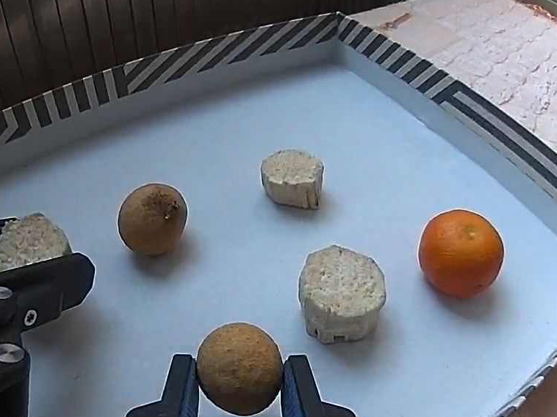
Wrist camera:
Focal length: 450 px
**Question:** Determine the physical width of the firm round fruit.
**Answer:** roughly 2.2 centimeters

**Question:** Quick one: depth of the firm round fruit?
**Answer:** roughly 11.0 centimeters

